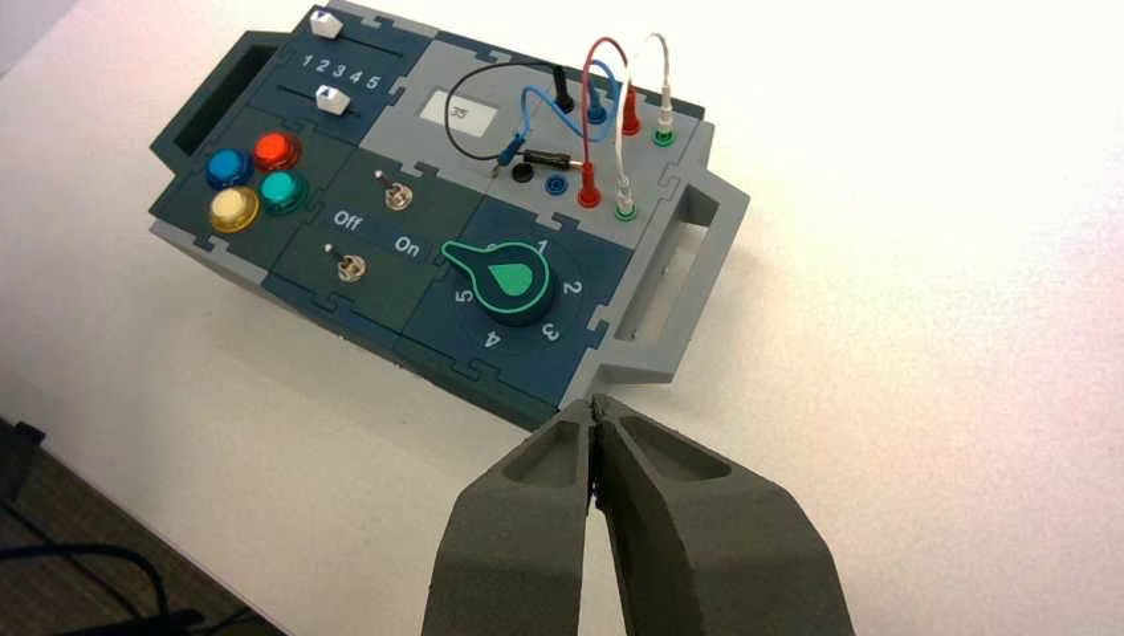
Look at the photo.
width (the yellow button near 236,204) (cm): 3
